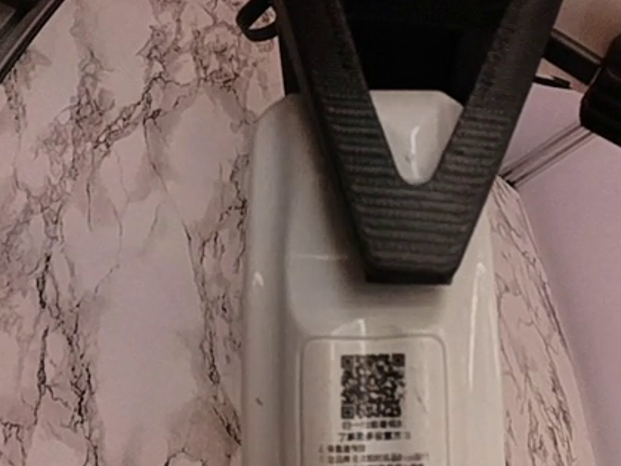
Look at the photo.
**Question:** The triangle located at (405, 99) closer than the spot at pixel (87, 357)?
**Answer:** yep

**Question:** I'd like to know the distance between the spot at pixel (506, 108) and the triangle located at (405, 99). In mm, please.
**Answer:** 19 millimetres

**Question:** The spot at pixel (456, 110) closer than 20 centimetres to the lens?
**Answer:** yep

